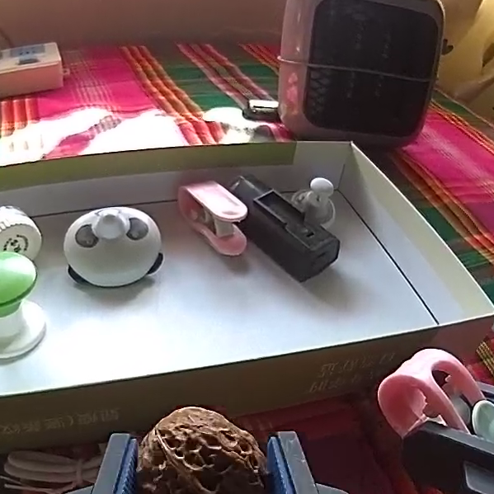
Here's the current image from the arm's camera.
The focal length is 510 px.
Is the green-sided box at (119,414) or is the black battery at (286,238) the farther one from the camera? black battery
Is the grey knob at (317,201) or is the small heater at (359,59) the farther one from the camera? small heater
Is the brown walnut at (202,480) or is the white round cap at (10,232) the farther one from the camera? white round cap
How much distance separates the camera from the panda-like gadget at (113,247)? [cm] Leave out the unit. 22.8
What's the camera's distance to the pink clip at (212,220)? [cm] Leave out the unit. 25.0
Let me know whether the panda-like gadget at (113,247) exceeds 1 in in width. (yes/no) yes
